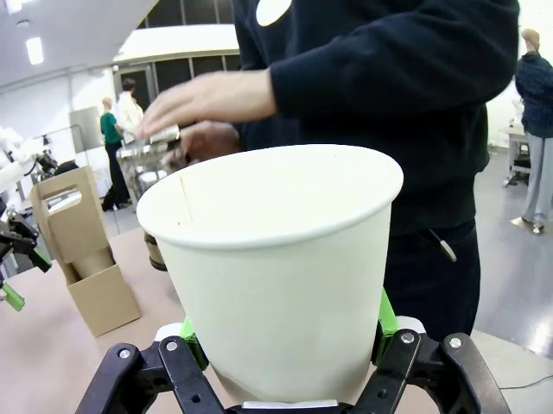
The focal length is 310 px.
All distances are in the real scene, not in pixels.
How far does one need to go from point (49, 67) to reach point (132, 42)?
5.706 ft

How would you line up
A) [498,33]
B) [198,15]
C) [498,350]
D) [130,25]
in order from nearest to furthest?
1. [498,33]
2. [498,350]
3. [130,25]
4. [198,15]

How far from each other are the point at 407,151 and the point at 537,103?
2552 mm

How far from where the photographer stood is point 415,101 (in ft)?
0.805

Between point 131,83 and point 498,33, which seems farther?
point 131,83

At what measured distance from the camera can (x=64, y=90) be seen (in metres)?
4.686

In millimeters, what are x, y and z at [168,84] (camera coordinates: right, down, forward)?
(-2234, -2705, 5923)

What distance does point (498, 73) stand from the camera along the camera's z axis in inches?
8.60

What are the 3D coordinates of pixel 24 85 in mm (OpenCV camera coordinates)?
(-4658, -2376, 4112)

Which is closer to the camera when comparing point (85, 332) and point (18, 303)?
point (18, 303)

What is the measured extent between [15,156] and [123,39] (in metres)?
3.494

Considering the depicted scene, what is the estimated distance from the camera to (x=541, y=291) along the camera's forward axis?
138.9cm

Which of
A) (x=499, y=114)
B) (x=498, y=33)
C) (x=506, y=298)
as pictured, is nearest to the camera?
(x=498, y=33)

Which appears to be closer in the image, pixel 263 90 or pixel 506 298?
pixel 263 90

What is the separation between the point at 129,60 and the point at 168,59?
0.857m

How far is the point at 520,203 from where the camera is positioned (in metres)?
2.594

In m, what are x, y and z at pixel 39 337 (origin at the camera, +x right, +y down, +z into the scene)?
(-0.379, 0.198, 0.373)

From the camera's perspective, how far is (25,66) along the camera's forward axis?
339.5 centimetres

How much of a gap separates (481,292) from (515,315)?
294mm

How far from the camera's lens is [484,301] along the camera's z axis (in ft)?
4.921

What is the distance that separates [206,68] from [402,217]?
6913 mm

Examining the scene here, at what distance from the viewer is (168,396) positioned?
0.278 metres

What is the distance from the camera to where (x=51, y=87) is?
177.12 inches
